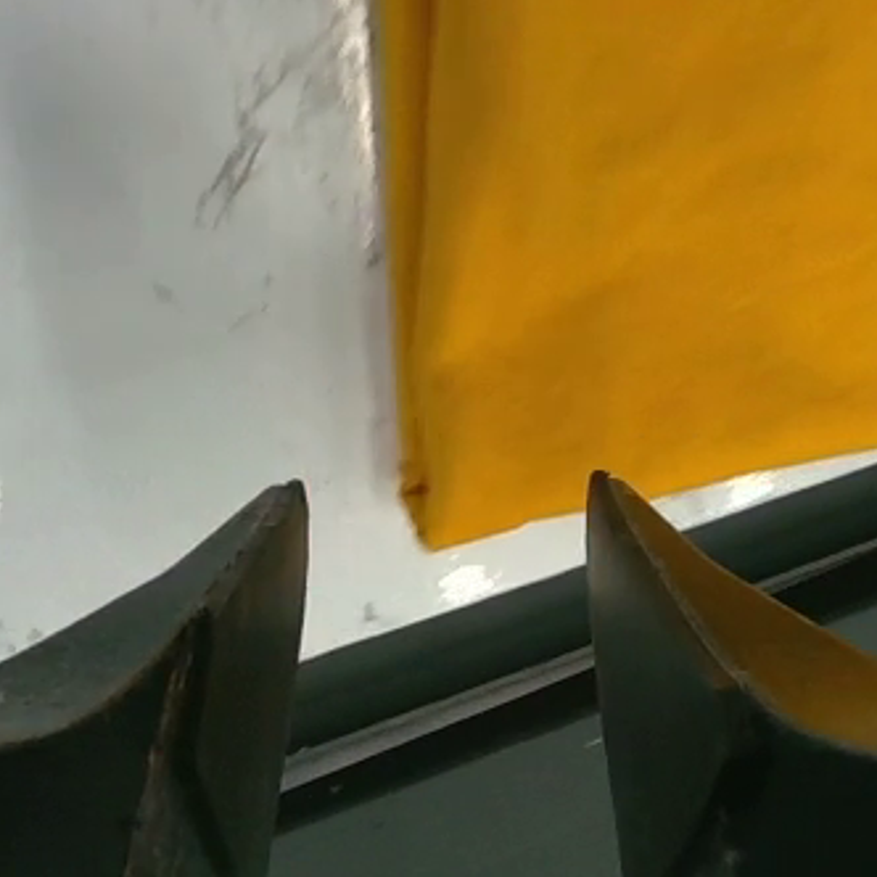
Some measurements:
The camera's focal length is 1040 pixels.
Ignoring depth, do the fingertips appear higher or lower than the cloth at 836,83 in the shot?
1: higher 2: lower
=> 2
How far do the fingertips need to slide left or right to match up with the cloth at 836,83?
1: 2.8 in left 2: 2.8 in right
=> 2
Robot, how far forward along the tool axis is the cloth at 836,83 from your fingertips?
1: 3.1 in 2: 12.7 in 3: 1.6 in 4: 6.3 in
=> 1
